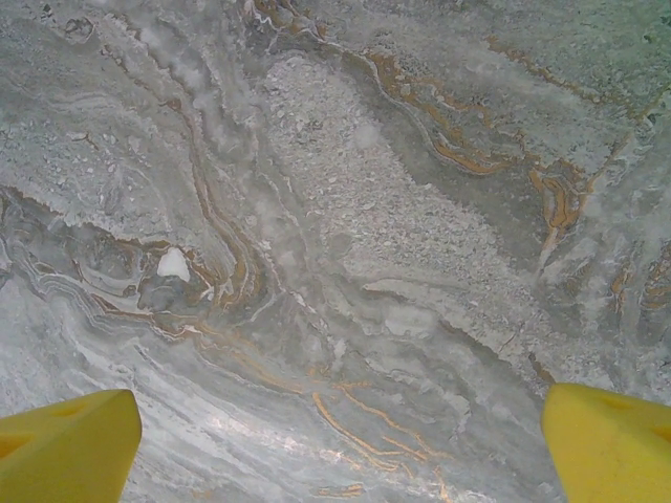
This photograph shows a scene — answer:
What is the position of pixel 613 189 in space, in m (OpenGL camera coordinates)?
(0.118, 0.027, -0.173)

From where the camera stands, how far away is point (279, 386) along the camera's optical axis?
212 millimetres

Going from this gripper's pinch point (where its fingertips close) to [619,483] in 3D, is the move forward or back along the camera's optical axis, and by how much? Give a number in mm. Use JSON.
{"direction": "back", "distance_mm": 22}

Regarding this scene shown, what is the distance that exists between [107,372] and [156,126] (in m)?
0.148

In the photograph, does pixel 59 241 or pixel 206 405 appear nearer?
pixel 206 405

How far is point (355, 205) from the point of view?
0.203 meters

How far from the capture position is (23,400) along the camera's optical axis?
0.257 meters

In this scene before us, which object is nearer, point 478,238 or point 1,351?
point 478,238

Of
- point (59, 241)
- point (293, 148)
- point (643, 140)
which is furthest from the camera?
point (59, 241)

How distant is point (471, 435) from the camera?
18.7cm

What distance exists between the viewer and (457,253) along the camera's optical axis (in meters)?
0.190

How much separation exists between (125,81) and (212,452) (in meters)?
0.219

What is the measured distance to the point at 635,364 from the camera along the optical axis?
17.0 cm

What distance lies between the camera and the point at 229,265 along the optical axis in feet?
0.723

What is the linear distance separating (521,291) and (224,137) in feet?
0.554

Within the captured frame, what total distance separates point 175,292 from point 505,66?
0.204 m

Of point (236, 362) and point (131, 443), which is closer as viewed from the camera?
point (131, 443)

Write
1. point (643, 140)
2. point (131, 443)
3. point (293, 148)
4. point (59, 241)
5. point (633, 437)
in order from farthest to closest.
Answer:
point (59, 241) > point (293, 148) > point (643, 140) > point (131, 443) > point (633, 437)

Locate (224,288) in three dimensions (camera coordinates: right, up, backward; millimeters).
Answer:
(-60, -20, -221)

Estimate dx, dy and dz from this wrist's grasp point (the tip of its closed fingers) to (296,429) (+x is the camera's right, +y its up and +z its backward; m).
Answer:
(-0.022, -0.056, -0.116)

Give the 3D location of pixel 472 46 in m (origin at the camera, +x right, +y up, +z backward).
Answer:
(0.063, 0.096, -0.189)

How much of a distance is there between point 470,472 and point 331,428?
6.8cm

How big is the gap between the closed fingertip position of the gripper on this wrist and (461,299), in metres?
0.112

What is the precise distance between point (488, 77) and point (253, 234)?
137 millimetres

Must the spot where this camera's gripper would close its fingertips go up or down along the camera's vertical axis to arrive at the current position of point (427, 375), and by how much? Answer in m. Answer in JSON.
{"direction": "down", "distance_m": 0.023}

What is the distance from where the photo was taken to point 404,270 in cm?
19.6

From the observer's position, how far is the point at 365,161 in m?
0.202
